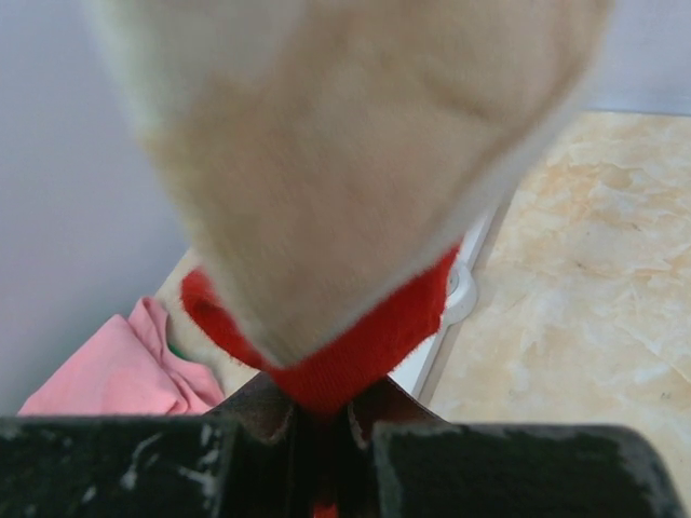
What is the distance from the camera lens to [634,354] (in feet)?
1.121

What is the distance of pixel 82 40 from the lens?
522mm

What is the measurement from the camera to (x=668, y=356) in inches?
13.07

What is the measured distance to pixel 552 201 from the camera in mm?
441

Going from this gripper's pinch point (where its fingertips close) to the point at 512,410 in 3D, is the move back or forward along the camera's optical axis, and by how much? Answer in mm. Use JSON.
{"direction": "forward", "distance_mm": 206}

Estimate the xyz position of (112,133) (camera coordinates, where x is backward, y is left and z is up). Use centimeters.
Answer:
(-57.2, 28.9, 15.6)

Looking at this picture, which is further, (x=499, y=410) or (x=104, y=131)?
(x=104, y=131)

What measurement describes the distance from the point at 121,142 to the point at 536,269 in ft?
1.660

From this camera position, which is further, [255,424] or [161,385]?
[161,385]

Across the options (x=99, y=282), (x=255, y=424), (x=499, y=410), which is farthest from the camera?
(x=99, y=282)

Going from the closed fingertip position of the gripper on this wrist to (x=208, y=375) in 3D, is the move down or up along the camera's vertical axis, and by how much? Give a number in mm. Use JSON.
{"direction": "down", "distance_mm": 98}

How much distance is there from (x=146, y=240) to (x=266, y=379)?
60.7 cm

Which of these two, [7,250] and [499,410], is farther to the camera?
[7,250]

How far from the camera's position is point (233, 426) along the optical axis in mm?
35

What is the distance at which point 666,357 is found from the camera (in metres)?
0.332

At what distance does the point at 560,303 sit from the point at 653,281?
0.070 m

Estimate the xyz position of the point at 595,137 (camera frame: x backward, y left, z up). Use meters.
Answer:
(-0.459, -0.245, 0.119)

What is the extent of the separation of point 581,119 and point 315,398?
495mm

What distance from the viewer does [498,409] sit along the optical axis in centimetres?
36.0

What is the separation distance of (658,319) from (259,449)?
1.283 ft

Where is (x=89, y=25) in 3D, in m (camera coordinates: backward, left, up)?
(-0.522, 0.291, 0.265)

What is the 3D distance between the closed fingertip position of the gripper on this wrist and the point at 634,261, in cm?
33.3

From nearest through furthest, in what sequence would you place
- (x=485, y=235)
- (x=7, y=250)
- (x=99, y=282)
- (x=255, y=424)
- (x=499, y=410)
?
1. (x=255, y=424)
2. (x=499, y=410)
3. (x=485, y=235)
4. (x=7, y=250)
5. (x=99, y=282)

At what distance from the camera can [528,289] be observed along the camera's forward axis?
403 millimetres

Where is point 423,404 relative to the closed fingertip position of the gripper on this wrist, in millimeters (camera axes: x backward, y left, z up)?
(-238, -71, -99)

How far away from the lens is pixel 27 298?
21.52 inches

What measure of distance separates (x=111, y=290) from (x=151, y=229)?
0.322 feet
